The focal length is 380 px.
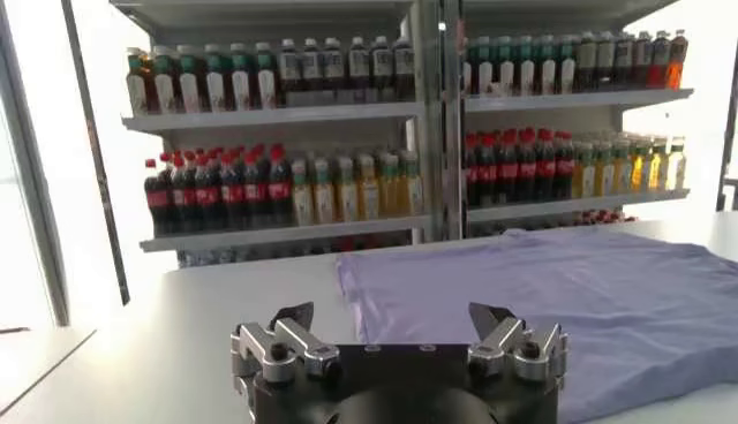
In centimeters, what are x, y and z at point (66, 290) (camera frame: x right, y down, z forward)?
(-137.5, 32.9, 170.9)

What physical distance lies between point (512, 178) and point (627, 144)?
0.441 meters

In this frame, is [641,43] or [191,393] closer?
[191,393]

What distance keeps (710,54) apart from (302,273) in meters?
1.908

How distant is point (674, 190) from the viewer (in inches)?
53.42

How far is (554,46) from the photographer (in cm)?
125.9

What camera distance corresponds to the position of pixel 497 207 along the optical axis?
1.258 m

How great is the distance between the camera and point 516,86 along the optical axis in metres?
1.272

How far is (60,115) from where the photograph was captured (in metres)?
1.583

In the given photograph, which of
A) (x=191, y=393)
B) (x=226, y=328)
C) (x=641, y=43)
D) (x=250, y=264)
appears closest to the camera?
(x=191, y=393)

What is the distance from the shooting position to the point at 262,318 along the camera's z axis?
1.533 feet

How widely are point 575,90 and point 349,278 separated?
1.175 metres

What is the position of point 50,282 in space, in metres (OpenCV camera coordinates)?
(-1.428, 0.289, 1.685)

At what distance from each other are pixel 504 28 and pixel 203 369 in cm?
158.4

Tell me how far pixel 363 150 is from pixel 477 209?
19.60 inches

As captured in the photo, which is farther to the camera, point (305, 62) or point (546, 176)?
point (546, 176)

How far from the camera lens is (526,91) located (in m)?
1.262

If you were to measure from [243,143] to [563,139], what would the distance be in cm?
114.6

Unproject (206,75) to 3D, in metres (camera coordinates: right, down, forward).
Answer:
(-0.477, -0.420, 1.112)

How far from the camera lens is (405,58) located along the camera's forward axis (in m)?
1.192

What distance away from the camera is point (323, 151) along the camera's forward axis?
1.468 metres

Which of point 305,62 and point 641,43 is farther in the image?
point 641,43

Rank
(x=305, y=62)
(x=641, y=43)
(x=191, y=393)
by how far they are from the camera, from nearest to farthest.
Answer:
(x=191, y=393) < (x=305, y=62) < (x=641, y=43)
